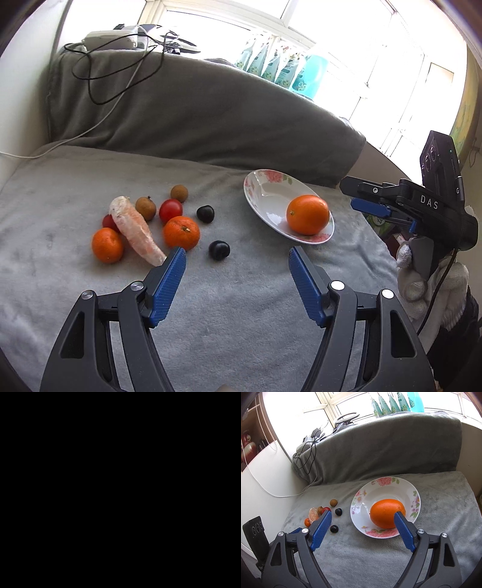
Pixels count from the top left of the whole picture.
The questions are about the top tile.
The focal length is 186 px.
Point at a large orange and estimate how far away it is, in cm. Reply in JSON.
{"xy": [308, 214], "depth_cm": 25.6}
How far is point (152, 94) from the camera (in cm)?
27.3
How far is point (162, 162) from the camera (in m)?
0.31
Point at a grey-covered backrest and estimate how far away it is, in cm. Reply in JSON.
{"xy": [195, 109], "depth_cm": 31.4}
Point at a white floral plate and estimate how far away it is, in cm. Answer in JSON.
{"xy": [264, 193], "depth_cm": 33.7}
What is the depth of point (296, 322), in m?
0.17
